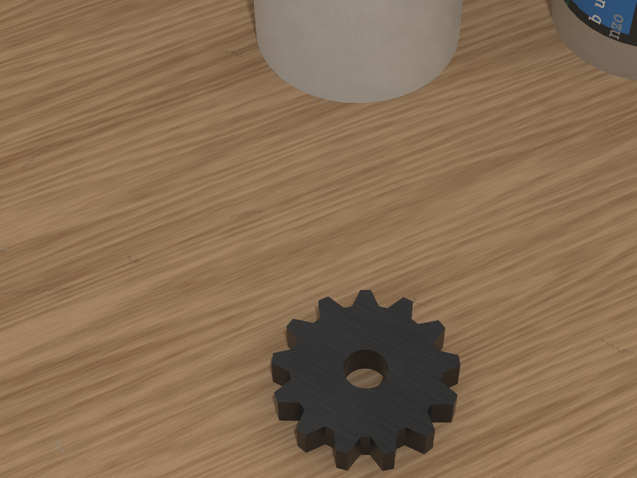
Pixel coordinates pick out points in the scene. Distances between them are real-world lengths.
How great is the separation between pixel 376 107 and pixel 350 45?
2.7 centimetres

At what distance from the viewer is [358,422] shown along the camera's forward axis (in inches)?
13.13

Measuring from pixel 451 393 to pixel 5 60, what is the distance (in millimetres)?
193

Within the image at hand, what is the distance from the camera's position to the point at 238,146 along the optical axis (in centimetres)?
40.3

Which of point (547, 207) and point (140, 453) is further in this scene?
point (547, 207)

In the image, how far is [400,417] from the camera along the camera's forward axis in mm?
334

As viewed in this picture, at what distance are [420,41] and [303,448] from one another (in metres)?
0.136

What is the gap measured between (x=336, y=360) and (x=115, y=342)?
6.4 cm

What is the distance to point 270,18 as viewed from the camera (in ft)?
1.323

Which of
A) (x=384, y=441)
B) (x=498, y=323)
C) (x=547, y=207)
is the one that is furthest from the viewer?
(x=547, y=207)

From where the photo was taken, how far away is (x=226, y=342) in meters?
0.360

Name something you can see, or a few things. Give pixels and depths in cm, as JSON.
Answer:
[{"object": "gear", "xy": [362, 409], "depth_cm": 33.6}]

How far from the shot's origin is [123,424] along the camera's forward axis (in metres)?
0.346

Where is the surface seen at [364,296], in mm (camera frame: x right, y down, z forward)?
(13, 16, 357)

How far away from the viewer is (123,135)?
16.00 inches

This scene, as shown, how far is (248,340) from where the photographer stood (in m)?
0.361

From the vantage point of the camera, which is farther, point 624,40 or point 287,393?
point 624,40

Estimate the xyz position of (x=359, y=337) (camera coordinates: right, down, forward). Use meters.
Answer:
(0.011, 0.027, 0.349)
